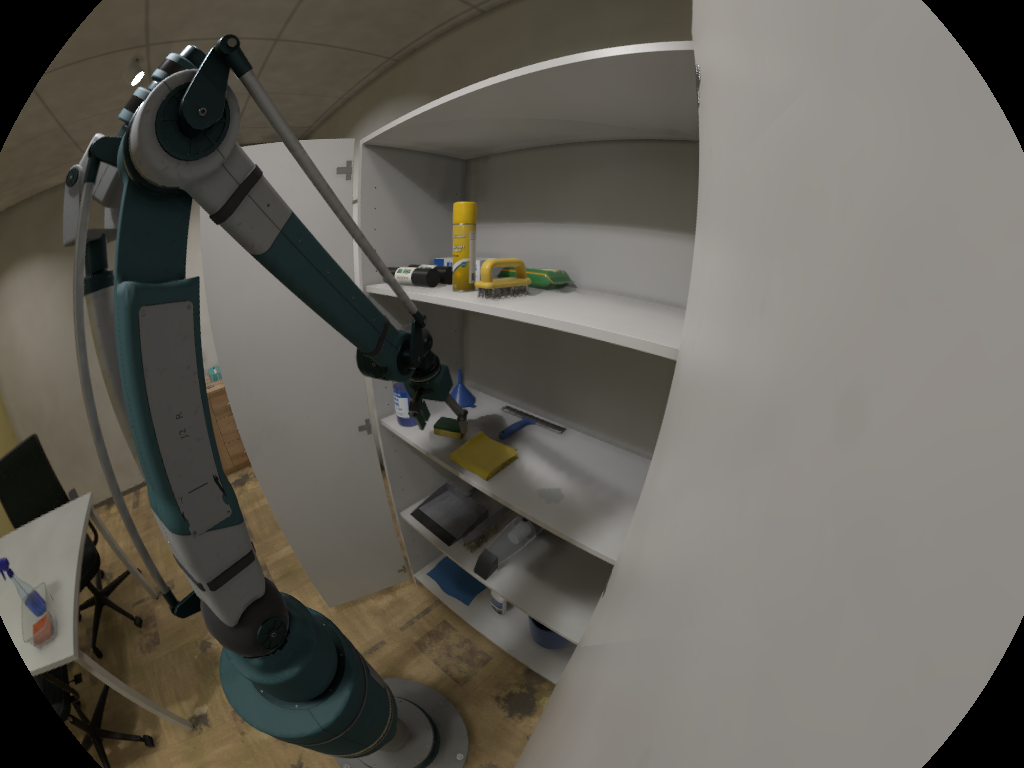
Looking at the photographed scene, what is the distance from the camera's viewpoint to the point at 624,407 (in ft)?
3.10

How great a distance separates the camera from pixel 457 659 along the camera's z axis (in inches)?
44.42

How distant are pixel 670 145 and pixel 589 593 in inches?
52.61

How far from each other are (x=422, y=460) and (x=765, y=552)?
4.418 ft

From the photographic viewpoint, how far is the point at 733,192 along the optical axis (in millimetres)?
142

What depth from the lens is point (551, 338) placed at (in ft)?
3.42

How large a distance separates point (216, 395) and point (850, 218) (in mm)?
2848

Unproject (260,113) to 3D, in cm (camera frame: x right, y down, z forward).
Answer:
(-162.0, -174.2, 124.0)

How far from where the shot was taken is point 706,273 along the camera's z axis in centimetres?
23.6

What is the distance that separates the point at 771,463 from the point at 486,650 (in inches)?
63.89

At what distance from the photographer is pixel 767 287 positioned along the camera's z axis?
9.2cm

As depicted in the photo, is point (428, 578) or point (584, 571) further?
point (428, 578)

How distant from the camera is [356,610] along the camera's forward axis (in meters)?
1.29

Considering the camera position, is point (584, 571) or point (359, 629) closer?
point (584, 571)

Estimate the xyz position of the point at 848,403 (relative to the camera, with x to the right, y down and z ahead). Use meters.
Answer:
(0.061, 0.004, 0.040)

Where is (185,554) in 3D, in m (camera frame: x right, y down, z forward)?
(-0.340, 0.178, 0.201)

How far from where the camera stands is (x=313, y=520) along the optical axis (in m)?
1.04

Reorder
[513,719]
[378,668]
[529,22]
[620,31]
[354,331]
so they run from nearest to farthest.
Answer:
1. [354,331]
2. [620,31]
3. [529,22]
4. [513,719]
5. [378,668]

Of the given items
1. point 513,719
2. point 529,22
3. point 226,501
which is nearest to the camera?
point 226,501

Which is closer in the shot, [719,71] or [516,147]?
[719,71]

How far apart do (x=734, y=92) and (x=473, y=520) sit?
1.39 meters

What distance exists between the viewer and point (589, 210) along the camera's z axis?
32.51 inches

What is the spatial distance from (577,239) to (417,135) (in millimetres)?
538
